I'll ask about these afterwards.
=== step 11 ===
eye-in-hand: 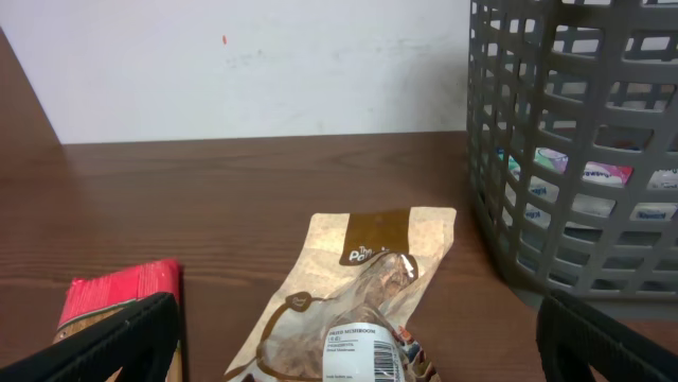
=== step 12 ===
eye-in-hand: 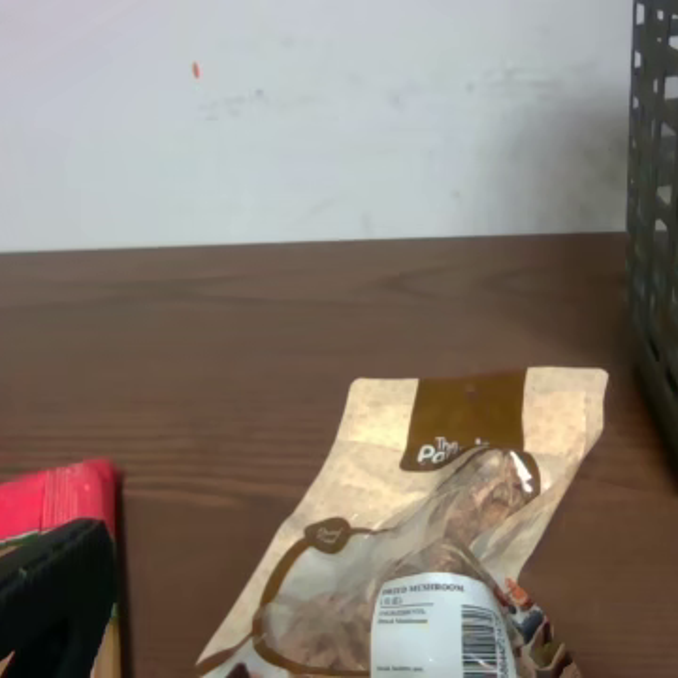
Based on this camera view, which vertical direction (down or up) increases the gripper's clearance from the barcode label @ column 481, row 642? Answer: Up.
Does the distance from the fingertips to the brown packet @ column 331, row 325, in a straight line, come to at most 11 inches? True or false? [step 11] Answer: True.
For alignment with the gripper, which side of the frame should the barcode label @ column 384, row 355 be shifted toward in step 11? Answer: Left.
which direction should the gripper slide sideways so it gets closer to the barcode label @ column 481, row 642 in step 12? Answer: Right.
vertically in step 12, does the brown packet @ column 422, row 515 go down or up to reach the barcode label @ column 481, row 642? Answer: Down.
